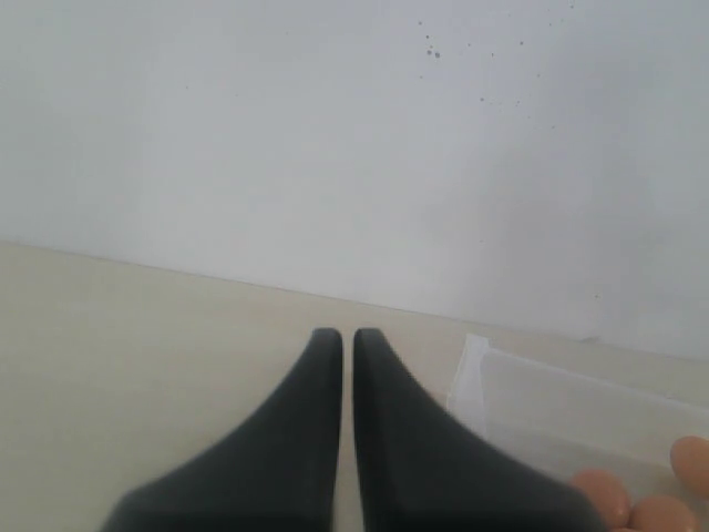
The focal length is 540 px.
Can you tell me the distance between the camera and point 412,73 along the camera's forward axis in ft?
1.740

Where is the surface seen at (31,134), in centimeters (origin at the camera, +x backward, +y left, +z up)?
(-60.8, 35.4, 11.8)

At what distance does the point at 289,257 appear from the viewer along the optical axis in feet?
2.055

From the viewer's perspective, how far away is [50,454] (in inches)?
15.00

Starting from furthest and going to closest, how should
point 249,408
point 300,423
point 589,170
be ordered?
1. point 589,170
2. point 249,408
3. point 300,423

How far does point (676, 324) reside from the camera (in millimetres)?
600

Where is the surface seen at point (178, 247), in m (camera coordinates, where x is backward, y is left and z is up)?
(-0.640, 0.203, -0.007)

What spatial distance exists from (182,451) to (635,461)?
338mm

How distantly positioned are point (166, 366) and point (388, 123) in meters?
0.314

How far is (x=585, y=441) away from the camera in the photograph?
43.5 cm

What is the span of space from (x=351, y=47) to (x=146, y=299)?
343 mm

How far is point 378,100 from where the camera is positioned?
54.4 centimetres

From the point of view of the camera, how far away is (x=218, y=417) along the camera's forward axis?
0.441 m

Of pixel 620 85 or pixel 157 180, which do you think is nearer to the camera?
pixel 620 85

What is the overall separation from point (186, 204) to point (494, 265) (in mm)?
350

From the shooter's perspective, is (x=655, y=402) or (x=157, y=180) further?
(x=157, y=180)

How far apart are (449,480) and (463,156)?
51.8cm

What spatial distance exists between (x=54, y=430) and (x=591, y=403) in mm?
426

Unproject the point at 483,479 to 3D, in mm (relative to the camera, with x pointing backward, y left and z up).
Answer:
(-61, -15, -26)

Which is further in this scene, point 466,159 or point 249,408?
point 466,159

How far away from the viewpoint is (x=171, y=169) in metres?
0.602

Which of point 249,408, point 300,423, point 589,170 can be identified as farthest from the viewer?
point 589,170

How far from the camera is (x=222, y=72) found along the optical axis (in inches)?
21.79
